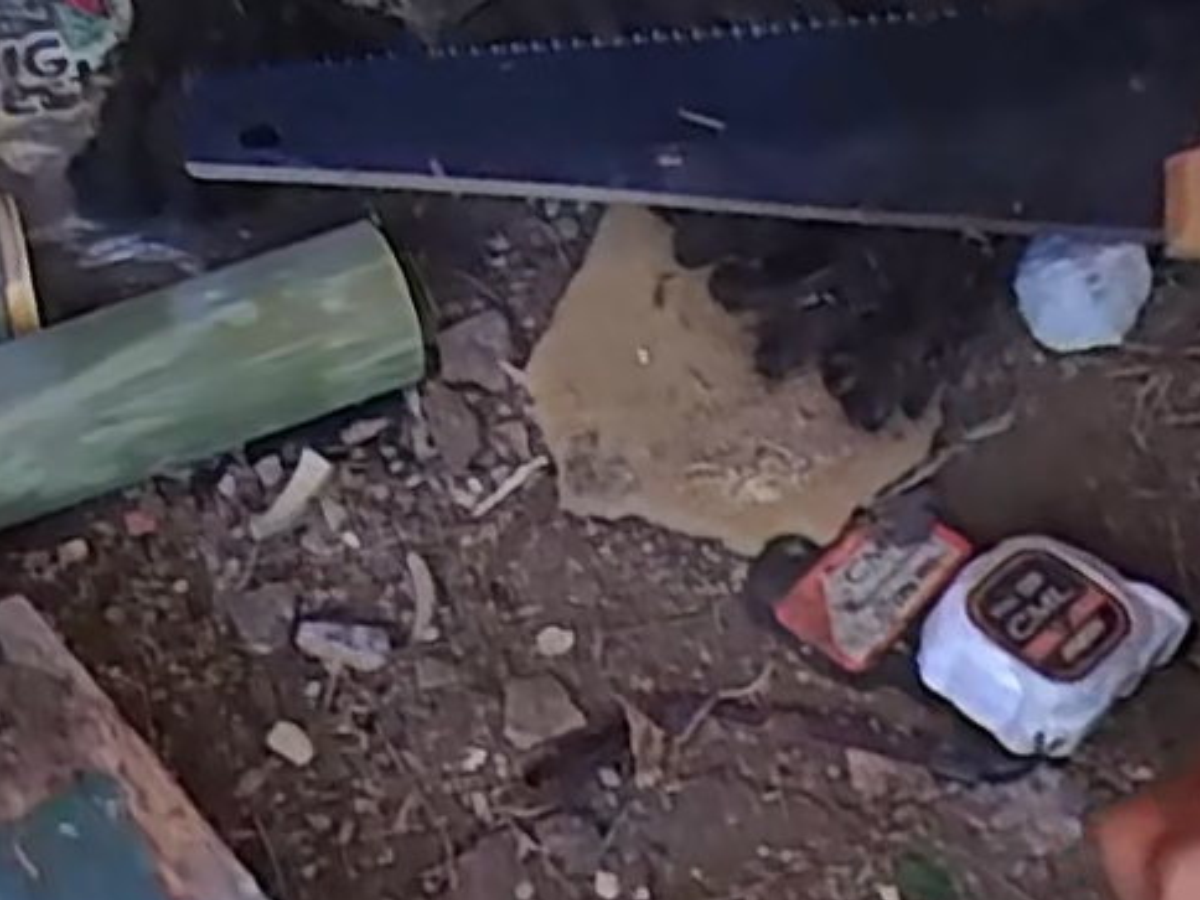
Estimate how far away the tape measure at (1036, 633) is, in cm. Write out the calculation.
Opposite edges: (1107, 562), (978, 726)
Physical size ≈ 6.5 cm
Size in pixels = √((1107 − 978)² + (726 − 562)²) = 209 px
Focal length ≈ 1490 px
Depth = focal length × physical size / size in pixels = 1490 × 6.5 / 209 = 46.3 cm
